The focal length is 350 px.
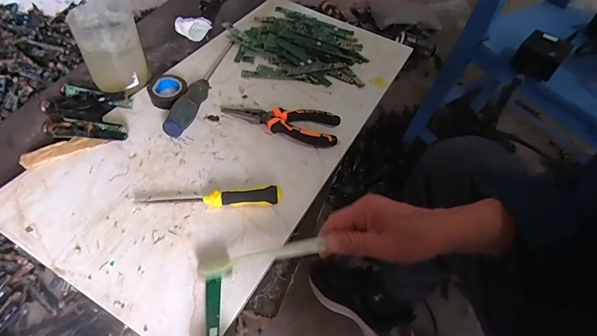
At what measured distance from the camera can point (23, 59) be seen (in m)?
1.019

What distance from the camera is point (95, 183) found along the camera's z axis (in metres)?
0.400

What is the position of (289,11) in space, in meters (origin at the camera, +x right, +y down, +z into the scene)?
(-0.016, -0.287, 0.652)

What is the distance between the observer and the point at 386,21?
118.7 cm

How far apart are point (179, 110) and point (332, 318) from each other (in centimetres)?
54.2

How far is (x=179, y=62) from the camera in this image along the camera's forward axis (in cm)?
56.5

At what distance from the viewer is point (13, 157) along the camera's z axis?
42.0 cm

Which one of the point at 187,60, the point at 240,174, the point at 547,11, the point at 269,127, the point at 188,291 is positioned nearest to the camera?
the point at 188,291

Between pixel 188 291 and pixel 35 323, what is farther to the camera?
pixel 35 323

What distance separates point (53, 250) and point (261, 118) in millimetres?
272

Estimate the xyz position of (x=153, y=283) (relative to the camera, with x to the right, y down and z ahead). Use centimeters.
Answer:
(-13.9, 11.0, 33.8)

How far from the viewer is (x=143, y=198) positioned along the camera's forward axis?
39.2cm

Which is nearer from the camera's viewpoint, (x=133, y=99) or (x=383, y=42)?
(x=133, y=99)

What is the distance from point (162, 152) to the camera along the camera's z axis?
437mm

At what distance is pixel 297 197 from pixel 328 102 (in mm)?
172

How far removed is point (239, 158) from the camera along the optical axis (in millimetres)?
443

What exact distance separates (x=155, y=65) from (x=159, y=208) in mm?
264

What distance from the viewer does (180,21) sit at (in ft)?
1.952

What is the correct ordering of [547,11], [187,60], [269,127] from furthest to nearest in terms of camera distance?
1. [547,11]
2. [187,60]
3. [269,127]

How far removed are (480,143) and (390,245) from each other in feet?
0.629

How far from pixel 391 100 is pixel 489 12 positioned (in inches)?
20.19

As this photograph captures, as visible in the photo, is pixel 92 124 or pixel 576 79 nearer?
pixel 92 124

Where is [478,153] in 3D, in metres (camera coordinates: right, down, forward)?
(0.208, -0.017, 0.409)
